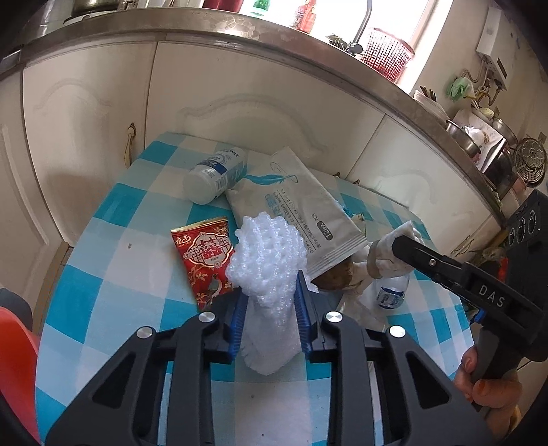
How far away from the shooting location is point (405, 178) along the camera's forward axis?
1.342ft

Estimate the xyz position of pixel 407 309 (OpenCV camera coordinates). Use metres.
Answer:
(0.177, 0.111, 0.213)

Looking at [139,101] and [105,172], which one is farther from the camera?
[105,172]

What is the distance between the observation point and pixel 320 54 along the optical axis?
0.709ft

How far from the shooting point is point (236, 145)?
0.343 metres

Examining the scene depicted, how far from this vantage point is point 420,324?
0.202 meters

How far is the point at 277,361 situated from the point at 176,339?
72 mm

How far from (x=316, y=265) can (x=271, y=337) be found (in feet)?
0.245

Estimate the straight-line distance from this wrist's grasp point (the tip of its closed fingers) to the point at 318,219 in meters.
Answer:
0.075

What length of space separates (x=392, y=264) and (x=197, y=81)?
34.4cm

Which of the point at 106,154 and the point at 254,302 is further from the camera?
the point at 106,154

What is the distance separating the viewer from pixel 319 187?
0.630 feet

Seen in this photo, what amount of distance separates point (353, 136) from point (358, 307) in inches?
11.63

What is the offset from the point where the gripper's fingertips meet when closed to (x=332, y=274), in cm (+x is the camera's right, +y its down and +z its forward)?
(5.5, 1.0, 4.7)

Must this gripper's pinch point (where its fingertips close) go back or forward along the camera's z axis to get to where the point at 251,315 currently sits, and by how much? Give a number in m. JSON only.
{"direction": "back", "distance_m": 0.021}

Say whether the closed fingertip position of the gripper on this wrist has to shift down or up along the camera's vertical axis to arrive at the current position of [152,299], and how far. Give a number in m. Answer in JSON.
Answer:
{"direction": "down", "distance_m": 0.021}

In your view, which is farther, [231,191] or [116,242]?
[231,191]

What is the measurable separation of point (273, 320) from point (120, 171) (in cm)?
43.2

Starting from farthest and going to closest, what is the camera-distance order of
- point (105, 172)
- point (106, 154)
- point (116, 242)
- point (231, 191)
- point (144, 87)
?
point (105, 172)
point (106, 154)
point (144, 87)
point (231, 191)
point (116, 242)

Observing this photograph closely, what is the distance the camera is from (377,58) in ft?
1.795

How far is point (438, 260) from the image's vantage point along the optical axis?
0.109 m

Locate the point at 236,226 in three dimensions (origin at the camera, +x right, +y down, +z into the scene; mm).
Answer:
(-35, 3, 215)

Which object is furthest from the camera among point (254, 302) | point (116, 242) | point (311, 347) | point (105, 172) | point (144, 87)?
point (105, 172)

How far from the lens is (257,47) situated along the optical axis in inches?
8.65

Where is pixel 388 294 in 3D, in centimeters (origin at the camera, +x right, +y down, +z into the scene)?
(12.1, 7.2, 18.4)

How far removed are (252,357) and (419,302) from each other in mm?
254

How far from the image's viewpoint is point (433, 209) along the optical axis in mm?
492
